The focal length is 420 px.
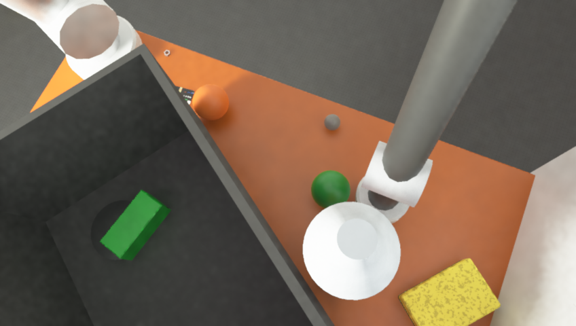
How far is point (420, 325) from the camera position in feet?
1.785

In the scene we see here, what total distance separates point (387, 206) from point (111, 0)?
175.1 cm

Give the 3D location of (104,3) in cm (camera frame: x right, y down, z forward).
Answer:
(-26.7, -23.3, 61.4)

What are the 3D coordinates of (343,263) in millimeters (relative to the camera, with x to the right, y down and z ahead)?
(44, 80, 334)

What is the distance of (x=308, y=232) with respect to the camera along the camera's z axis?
388 millimetres

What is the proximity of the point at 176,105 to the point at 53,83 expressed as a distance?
412 millimetres

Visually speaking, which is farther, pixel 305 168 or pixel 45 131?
pixel 305 168

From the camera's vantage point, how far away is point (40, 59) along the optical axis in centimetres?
178.6

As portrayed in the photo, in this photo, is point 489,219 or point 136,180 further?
point 136,180

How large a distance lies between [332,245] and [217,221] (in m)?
0.333

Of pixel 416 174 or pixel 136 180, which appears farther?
pixel 136 180

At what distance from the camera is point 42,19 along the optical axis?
576 mm

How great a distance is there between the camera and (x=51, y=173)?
1.862ft

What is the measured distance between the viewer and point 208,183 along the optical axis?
0.656 metres

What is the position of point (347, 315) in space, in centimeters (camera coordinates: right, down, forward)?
(8.3, 21.2, 58.5)

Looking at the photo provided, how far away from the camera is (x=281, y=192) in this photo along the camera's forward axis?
0.645 meters

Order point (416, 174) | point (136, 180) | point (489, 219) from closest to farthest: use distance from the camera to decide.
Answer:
point (416, 174), point (489, 219), point (136, 180)

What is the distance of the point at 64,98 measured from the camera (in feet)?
1.549

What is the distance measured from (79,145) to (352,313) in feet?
1.420

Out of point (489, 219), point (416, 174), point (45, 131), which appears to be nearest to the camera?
point (416, 174)

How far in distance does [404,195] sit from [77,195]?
1.617 feet

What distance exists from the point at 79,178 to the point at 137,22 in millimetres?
1375

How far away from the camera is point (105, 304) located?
616 mm
